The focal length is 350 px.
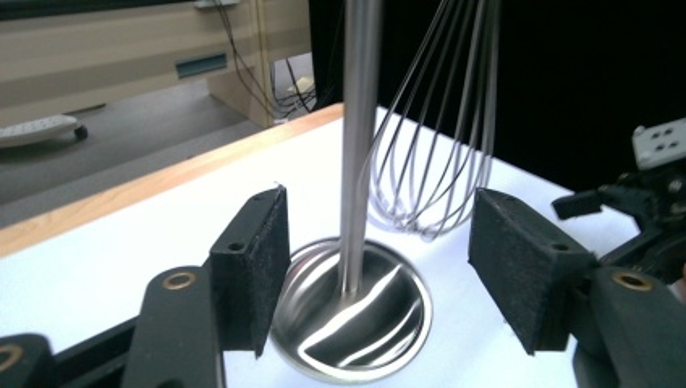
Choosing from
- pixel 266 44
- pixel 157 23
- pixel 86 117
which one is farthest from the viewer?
pixel 86 117

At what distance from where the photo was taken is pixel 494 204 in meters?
0.091

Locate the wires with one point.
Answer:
(436, 122)

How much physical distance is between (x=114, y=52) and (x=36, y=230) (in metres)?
1.097

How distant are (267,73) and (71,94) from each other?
2.509 feet

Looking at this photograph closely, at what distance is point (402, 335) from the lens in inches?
11.13

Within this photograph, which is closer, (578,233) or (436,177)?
(578,233)

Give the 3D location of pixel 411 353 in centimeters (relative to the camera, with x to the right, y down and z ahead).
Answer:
(5.3, 12.4, 27.3)

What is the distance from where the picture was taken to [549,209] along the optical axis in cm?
41.4

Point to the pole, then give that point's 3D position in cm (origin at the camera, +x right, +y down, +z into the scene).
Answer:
(356,146), at (0.8, -2.9, 21.4)

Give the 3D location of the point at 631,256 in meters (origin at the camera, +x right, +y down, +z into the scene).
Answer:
(0.216, 0.046, 0.260)

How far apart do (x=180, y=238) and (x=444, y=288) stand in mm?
266

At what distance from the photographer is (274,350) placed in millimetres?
274

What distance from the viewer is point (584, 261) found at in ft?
0.220

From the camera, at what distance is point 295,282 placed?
316mm

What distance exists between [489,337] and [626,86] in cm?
71.0

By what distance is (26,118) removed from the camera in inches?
45.50

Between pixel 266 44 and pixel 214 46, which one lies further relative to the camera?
pixel 266 44

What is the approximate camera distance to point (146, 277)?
0.322 m
